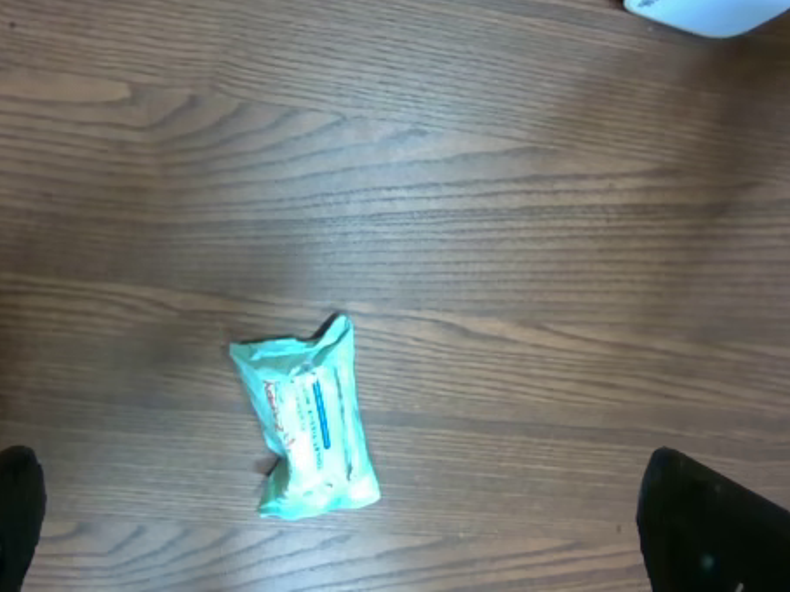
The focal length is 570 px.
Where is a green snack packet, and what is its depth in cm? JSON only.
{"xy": [298, 371], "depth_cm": 34.9}
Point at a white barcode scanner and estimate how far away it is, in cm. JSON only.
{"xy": [716, 0], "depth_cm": 34.1}
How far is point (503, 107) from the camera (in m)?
0.375
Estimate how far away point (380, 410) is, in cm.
39.0
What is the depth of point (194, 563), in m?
0.387
